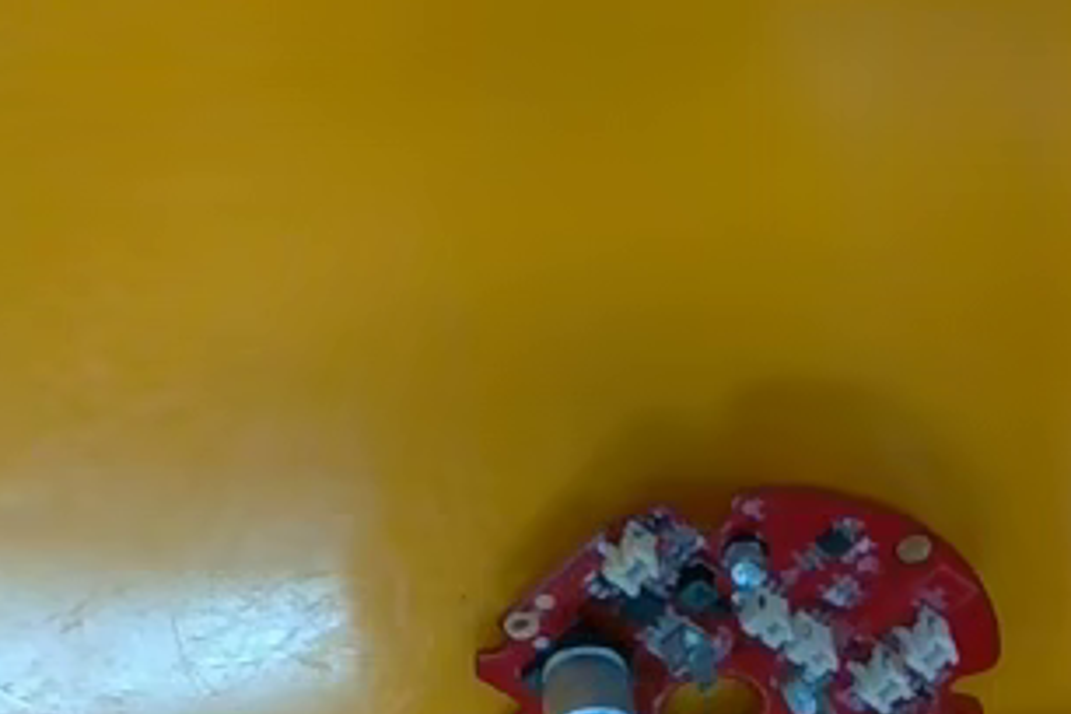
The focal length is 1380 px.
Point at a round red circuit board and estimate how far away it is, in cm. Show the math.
Pixel: (834, 628)
Opposite edges: (511, 699), (993, 610)
Apparent size = sqrt((993 - 511)**2 + (699 - 610)**2) = 490 px
Physical size ~ 8.7 cm
Depth = focal length * physical size / apparent size = 1380 * 8.7 / 490 = 24.5 cm
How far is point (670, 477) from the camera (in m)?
0.245
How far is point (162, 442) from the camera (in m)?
0.233
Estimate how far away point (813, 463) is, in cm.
24.7
